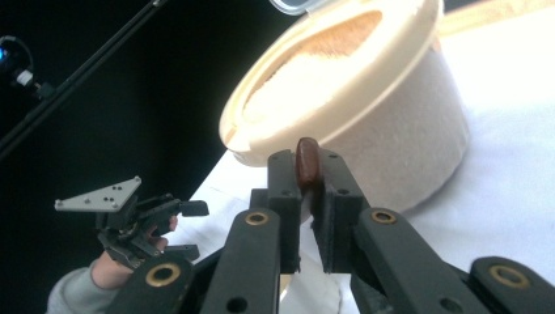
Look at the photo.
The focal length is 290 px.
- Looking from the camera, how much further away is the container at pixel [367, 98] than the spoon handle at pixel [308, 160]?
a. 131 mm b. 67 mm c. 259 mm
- b. 67 mm
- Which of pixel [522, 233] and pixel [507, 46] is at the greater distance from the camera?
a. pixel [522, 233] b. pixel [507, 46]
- b. pixel [507, 46]
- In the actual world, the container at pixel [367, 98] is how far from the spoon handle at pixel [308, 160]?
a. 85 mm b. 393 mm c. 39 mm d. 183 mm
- a. 85 mm
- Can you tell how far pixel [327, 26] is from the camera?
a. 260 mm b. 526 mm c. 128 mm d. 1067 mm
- a. 260 mm
